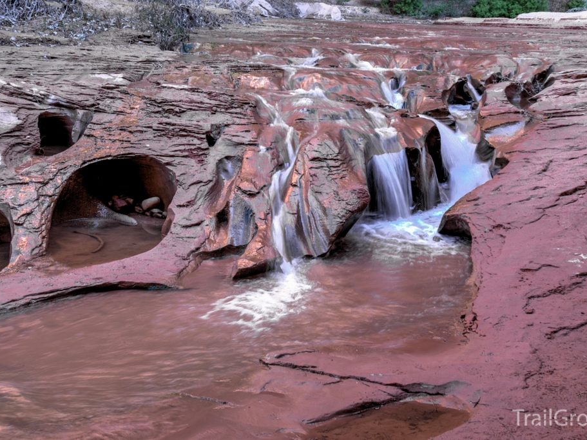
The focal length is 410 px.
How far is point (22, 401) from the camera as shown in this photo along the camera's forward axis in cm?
267

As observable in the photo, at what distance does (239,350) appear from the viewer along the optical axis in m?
3.23

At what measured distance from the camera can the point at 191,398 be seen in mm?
2618

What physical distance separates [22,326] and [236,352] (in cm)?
207

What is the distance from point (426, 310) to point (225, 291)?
2029mm

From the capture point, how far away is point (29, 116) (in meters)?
5.96

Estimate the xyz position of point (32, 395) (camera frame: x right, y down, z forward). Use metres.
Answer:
(-1.71, 1.15, 2.74)

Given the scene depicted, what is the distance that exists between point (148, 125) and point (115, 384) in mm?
4217

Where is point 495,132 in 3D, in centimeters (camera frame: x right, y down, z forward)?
(304, -132, 608)

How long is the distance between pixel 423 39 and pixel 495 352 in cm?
1119

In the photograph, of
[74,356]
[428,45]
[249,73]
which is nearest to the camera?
[74,356]

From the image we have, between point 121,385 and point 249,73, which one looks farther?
point 249,73

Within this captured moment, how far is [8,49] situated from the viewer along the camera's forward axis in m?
7.89

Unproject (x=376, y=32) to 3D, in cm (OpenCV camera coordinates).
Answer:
(283, -637, 1385)

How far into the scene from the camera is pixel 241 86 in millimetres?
7433

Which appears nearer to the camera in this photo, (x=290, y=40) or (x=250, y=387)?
(x=250, y=387)

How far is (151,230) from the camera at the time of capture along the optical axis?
19.2 feet

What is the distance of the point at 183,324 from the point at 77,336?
34.5 inches

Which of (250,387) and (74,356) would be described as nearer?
(250,387)

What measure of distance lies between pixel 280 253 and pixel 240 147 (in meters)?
1.80

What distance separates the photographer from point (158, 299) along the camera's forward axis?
4.21 metres

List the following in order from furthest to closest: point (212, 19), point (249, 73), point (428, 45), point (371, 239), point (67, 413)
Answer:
point (212, 19)
point (428, 45)
point (249, 73)
point (371, 239)
point (67, 413)

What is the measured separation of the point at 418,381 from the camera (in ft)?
8.32
